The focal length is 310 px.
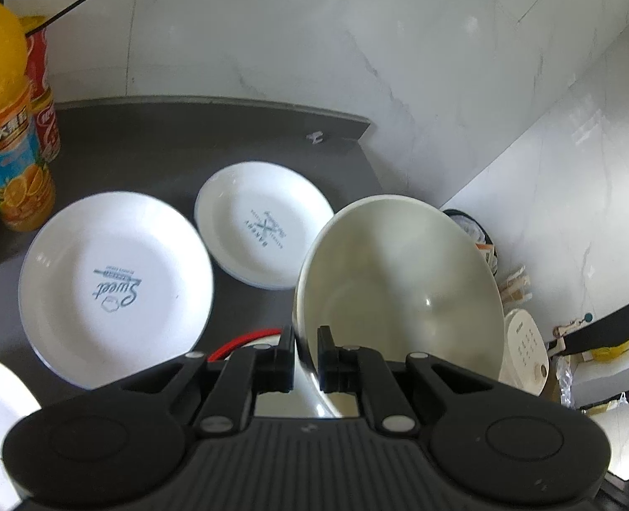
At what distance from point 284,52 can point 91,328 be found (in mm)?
411

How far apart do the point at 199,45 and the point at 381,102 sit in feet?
1.091

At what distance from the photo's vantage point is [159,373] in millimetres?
79

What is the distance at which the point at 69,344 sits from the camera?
214mm

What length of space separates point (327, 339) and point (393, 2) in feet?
1.465

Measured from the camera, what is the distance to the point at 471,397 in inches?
2.56

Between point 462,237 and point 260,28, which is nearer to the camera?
point 462,237

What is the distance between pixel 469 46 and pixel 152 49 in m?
0.509

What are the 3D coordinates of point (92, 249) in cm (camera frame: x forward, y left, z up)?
(26.8, 23.4, 0.8)

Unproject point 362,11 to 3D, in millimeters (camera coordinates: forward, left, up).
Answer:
(324, -68, 334)

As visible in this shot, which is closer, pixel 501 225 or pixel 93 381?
pixel 93 381

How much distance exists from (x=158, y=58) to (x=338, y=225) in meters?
0.341

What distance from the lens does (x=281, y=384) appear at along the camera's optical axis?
0.102 m

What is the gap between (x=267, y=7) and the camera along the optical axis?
28.9 cm

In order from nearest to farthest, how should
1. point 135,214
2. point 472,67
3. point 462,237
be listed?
1. point 462,237
2. point 135,214
3. point 472,67

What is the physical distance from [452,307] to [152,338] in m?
0.264

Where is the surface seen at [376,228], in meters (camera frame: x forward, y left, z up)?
(0.196, -0.040, 0.017)

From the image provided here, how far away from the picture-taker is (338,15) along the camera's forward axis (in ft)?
1.066

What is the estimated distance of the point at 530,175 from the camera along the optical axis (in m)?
0.733

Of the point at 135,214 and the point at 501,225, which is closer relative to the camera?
the point at 135,214

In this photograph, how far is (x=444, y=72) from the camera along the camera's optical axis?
1.525 ft

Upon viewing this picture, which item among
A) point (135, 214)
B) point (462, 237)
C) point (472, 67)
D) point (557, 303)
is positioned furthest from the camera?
point (557, 303)

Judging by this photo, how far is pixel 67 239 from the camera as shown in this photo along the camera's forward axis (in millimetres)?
248
